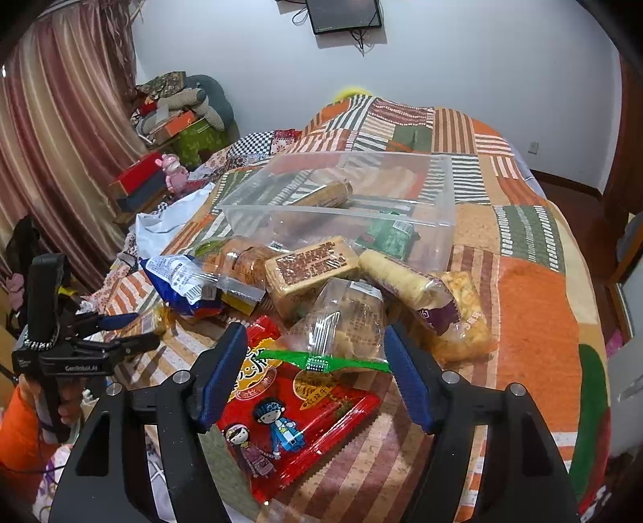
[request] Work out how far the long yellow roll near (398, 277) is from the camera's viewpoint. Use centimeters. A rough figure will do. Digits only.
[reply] 15
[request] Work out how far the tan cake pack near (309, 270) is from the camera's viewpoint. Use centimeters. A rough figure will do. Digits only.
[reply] 19
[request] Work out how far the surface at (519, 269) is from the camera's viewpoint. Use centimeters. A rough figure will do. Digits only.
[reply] 20
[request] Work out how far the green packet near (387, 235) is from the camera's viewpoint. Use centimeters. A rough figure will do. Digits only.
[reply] 20
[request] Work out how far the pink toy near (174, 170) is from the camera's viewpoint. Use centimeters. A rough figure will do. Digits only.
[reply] 93
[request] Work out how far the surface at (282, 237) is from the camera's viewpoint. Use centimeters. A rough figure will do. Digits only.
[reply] 26
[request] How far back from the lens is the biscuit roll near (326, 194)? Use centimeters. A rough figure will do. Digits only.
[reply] 31
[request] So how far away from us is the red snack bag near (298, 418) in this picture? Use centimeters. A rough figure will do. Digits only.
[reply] 12
